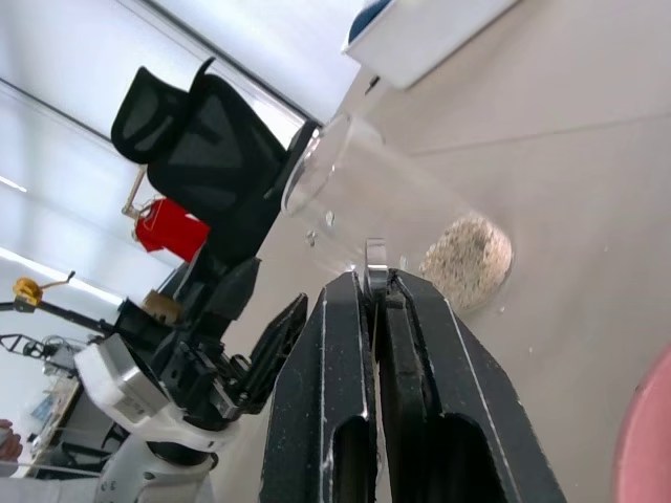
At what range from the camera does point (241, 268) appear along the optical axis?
295 mm

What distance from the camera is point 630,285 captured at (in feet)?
0.55

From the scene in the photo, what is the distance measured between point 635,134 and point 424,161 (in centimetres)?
18.0

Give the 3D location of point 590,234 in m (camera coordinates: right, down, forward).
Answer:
(0.124, -0.008, 0.196)

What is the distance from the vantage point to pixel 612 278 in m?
0.17

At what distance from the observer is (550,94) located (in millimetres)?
267

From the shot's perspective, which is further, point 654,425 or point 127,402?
point 127,402

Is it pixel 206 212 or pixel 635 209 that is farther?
pixel 206 212

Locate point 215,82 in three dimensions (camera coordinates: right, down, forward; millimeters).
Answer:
(-268, -395, 964)

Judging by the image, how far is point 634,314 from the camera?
0.16 m

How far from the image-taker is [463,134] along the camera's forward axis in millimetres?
332

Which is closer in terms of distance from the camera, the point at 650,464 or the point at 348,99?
the point at 650,464

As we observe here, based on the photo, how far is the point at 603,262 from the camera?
0.18 meters

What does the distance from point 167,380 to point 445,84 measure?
1.177 ft

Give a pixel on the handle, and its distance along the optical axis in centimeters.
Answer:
[375,254], 8.8 centimeters

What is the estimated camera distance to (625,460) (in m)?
0.09

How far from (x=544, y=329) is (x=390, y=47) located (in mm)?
342

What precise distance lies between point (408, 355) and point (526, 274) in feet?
0.58
